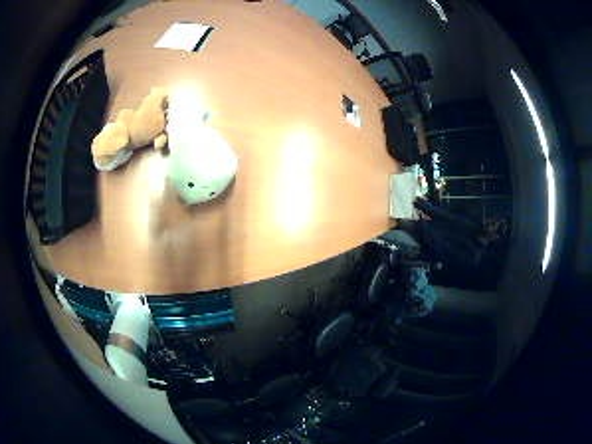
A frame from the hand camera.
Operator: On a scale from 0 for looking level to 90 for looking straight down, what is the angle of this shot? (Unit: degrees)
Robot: 51°
